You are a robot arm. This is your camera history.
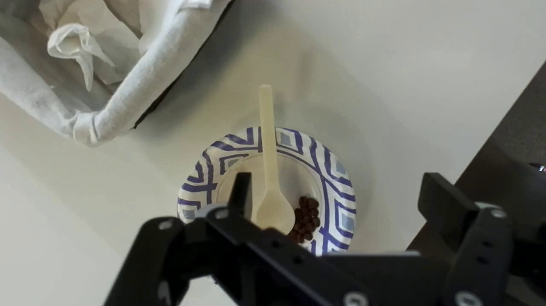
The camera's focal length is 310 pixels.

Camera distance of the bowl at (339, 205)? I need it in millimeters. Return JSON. {"value_mm": 271}
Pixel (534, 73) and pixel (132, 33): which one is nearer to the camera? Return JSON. {"value": "pixel (132, 33)"}
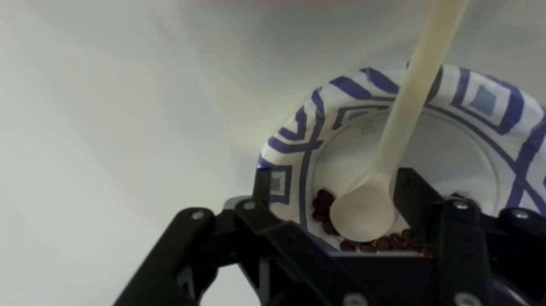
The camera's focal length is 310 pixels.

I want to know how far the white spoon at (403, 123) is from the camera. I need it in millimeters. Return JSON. {"value_mm": 144}
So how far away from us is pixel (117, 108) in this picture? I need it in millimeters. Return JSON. {"value_mm": 180}
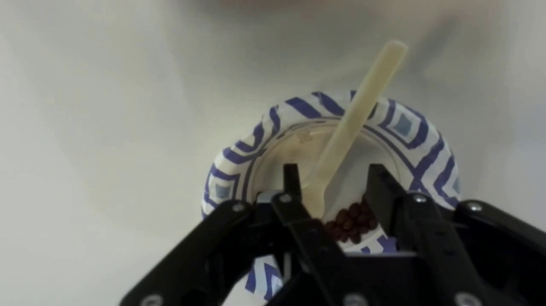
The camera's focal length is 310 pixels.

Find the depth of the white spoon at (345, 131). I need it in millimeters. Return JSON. {"value_mm": 158}
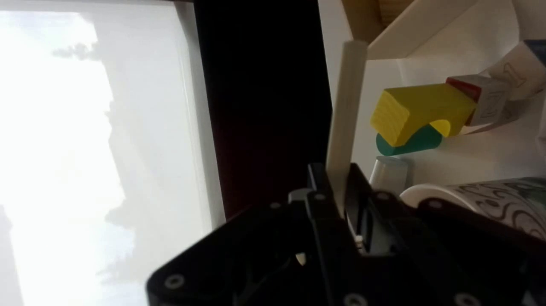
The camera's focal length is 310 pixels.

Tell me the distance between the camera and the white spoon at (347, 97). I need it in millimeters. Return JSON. {"value_mm": 150}
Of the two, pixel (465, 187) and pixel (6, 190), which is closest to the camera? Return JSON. {"value": "pixel (465, 187)"}
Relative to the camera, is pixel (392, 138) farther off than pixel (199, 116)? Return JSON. {"value": false}
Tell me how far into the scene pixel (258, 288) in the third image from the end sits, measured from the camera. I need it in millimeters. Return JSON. {"value_mm": 108}
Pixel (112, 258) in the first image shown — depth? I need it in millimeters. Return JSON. {"value_mm": 303}
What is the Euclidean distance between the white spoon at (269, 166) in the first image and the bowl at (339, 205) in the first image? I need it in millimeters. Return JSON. {"value_mm": 69}
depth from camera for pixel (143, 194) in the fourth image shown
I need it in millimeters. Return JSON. {"value_mm": 1088}
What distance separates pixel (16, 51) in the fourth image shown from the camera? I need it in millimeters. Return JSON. {"value_mm": 905}
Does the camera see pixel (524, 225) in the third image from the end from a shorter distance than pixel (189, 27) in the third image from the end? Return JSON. {"value": true}
